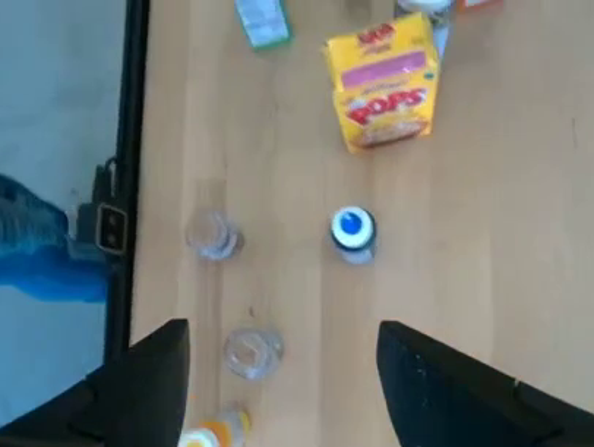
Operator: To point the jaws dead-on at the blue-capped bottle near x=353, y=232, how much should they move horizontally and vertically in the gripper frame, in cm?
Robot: right by 6.6 centimetres, then down by 4.2 centimetres
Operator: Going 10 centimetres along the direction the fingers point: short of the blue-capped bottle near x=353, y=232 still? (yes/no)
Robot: yes
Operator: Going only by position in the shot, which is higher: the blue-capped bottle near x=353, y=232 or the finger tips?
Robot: the blue-capped bottle near x=353, y=232
